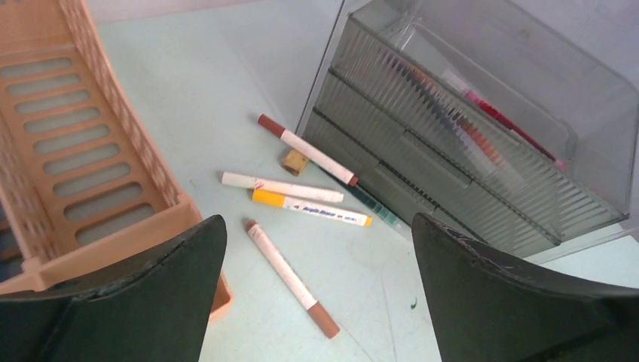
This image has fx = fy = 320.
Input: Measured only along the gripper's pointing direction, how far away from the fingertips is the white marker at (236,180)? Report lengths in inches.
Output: 4.7
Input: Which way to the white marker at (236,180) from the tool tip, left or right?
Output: left
